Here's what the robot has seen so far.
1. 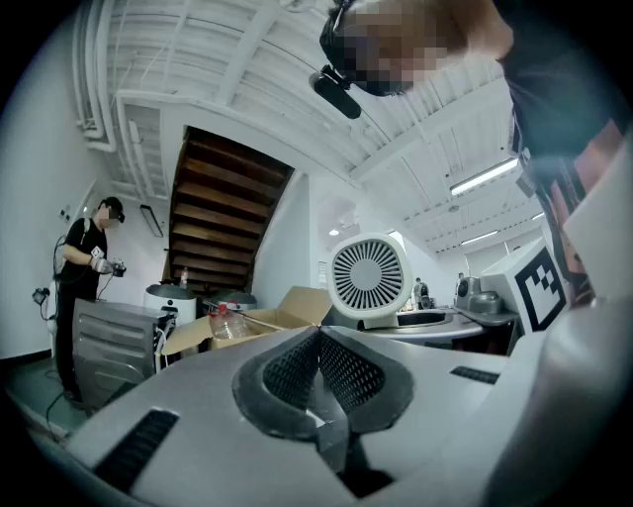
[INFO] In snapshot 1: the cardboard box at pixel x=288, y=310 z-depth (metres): 1.11
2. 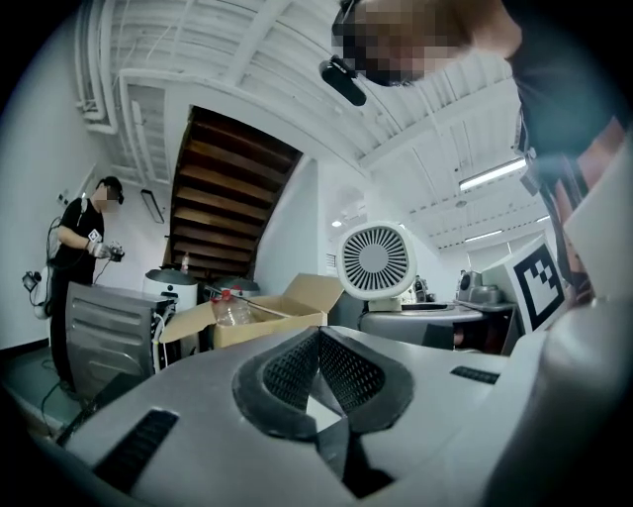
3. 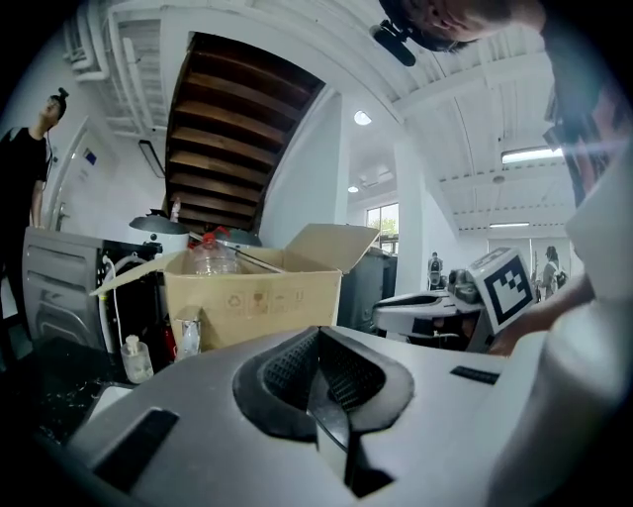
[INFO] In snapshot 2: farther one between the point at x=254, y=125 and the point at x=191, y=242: point at x=191, y=242
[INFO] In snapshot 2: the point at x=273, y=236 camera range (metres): 2.13
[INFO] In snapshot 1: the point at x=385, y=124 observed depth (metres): 1.27
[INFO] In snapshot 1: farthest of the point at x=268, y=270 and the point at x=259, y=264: point at x=259, y=264
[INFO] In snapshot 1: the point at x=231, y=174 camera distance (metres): 1.50
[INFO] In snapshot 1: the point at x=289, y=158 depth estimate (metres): 1.44
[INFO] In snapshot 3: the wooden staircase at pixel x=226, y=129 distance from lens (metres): 1.13
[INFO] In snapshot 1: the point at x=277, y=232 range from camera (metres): 2.04
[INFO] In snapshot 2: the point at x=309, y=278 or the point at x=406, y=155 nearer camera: point at x=309, y=278
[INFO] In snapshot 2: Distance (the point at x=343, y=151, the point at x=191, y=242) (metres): 2.41
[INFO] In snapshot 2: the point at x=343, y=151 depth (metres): 1.55
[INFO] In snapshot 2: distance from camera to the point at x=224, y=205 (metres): 1.62
